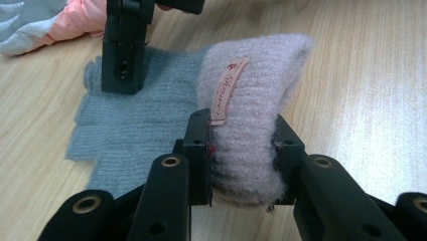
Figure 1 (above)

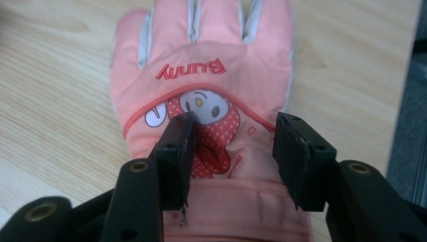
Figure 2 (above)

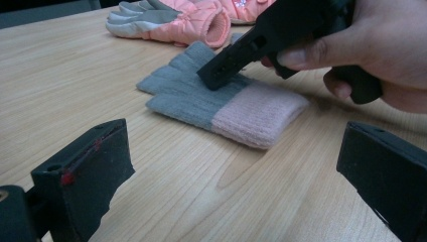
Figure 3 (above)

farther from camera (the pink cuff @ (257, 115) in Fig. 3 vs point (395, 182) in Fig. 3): pink cuff @ (257, 115) in Fig. 3
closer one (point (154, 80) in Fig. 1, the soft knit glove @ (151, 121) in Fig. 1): soft knit glove @ (151, 121) in Fig. 1
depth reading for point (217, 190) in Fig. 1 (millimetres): 92
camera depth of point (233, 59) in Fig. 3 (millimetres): 185
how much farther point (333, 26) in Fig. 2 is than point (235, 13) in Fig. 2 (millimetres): 47
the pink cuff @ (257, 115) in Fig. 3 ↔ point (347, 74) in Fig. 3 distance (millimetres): 80
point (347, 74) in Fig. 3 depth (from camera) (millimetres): 174
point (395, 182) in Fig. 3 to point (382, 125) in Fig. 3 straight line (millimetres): 161
